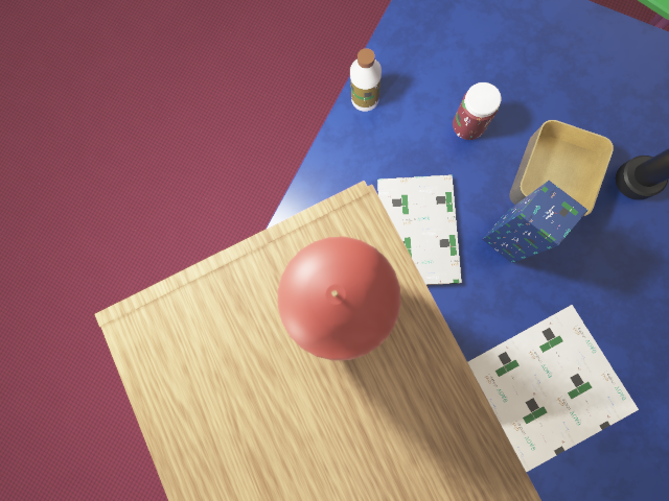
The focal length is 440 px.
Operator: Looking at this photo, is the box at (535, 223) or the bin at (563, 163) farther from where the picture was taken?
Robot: the bin
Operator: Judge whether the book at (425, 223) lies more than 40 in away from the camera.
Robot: no
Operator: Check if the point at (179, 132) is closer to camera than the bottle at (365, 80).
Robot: no
